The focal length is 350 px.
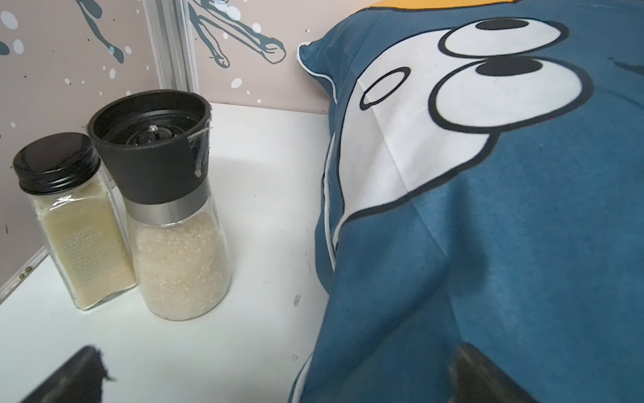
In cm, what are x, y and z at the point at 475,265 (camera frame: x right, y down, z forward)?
(4.7, 1.8, 12.2)

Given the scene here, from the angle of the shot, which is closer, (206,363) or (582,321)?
(582,321)

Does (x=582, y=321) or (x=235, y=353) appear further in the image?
(x=235, y=353)

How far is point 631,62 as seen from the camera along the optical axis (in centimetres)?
17.3

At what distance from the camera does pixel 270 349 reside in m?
0.222

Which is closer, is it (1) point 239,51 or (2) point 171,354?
(2) point 171,354

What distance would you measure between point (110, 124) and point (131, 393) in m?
0.140

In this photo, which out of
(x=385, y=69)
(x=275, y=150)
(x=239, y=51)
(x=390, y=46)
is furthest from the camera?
(x=239, y=51)

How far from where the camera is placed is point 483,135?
15.4 centimetres

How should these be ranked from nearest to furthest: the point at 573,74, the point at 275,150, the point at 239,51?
the point at 573,74 → the point at 275,150 → the point at 239,51

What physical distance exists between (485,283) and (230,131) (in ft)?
1.165

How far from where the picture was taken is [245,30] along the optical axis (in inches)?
17.67

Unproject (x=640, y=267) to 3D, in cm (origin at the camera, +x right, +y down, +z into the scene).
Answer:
(8.8, 1.6, 11.5)

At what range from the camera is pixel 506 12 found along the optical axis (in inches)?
9.48

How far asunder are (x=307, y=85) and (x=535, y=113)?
1.196 ft

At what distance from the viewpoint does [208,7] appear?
43.6 cm

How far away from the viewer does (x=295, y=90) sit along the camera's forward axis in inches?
19.22

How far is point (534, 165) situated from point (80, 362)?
154 mm

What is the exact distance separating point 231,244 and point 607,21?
27.5 cm

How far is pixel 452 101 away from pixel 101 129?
0.177 metres

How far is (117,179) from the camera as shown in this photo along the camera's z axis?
0.163m

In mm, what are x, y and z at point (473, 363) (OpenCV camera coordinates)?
(36, 36, 96)

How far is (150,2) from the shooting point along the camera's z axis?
1.311ft
